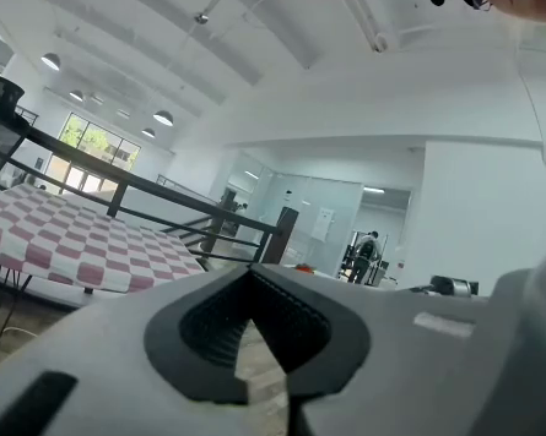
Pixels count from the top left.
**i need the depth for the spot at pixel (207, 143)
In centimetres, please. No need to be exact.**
433 centimetres

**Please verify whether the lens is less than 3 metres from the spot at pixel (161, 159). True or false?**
False

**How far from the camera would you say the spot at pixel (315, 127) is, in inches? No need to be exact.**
88 inches

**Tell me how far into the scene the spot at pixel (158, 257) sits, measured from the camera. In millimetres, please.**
817 millimetres

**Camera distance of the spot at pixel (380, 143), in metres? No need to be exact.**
1.84 metres

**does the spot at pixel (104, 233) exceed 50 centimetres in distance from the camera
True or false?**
True

